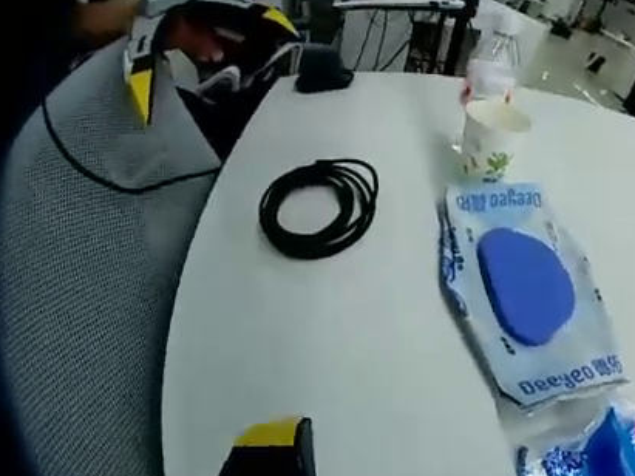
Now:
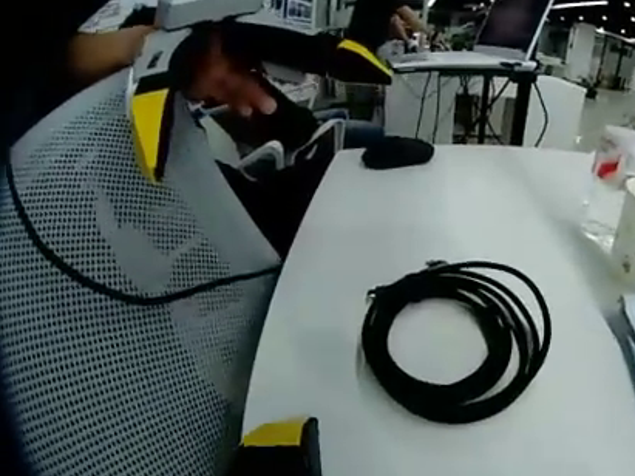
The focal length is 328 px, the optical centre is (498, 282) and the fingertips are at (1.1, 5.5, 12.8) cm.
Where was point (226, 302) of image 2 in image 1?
[179, 192]
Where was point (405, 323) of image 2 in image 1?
[290, 199]
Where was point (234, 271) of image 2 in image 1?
[187, 172]
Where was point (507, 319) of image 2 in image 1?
[354, 194]
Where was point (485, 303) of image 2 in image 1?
[342, 185]
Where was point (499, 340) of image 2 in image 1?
[347, 207]
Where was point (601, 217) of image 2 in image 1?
[461, 131]
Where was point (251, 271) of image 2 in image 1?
[199, 171]
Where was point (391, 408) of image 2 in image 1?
[270, 250]
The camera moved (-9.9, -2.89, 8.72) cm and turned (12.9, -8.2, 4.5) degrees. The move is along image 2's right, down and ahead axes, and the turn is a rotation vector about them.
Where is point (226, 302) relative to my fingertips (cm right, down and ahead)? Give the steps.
Same point in image 1: (179, 192)
Lens distortion: too large to triangulate
Depth by eye ≈ 17.0 cm
Right of the camera ≈ -19.0 cm
Down from the camera ≈ 1.4 cm
Offset = (right, down, depth) − fingertips = (-19.0, 1.4, 17.0) − (1.1, 5.5, 12.8) = (-20.1, -4.1, 4.2) cm
Would closing now pinch that exact spot? no
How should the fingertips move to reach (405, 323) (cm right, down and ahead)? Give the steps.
Same point in image 1: (290, 199)
Lens distortion: too large to triangulate
Depth by eye ≈ 21.0 cm
Right of the camera ≈ -6.2 cm
Down from the camera ≈ 2.7 cm
Offset = (right, down, depth) − fingertips = (-6.2, 2.7, 21.0) − (1.1, 5.5, 12.8) = (-7.3, -2.8, 8.2) cm
Would closing now pinch that exact spot? no
